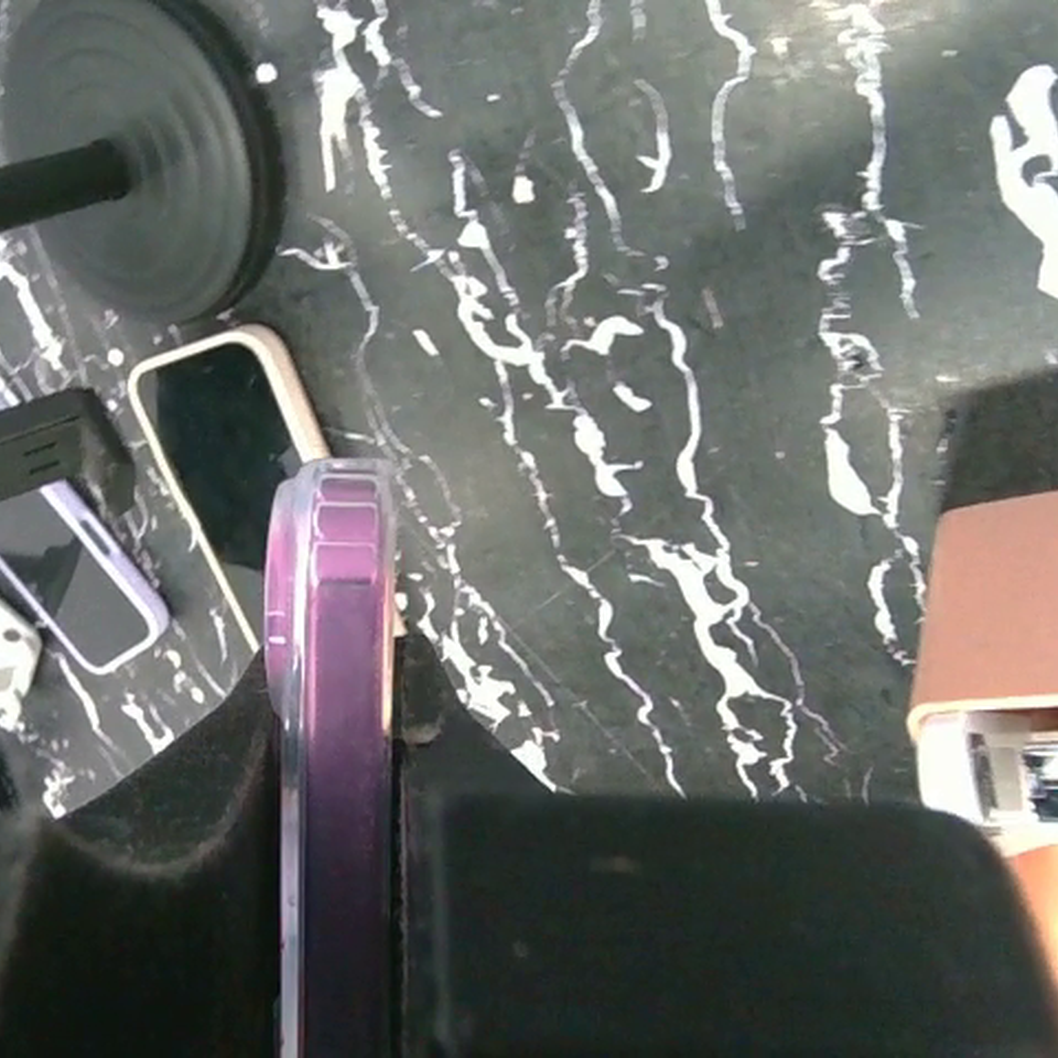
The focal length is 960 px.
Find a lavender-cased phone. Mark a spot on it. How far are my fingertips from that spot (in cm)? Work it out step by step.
Where the fingertips would meet: at (352, 652), depth ~ 14.9 cm
Lavender-cased phone: at (333, 519), depth ~ 9.9 cm
Forward = object depth - fingertip depth = 9.9 - 14.9 = -5.0 cm
Right of the fingertips ~ 0.1 cm
Down from the fingertips ~ -2.0 cm
Distance = sqrt(forward**2 + right**2 + down**2) = sqrt((-5.0)**2 + 0.1**2 + (-2.0)**2) = 5.4 cm
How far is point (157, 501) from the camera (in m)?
0.415
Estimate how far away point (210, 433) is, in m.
0.363
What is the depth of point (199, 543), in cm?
41.6
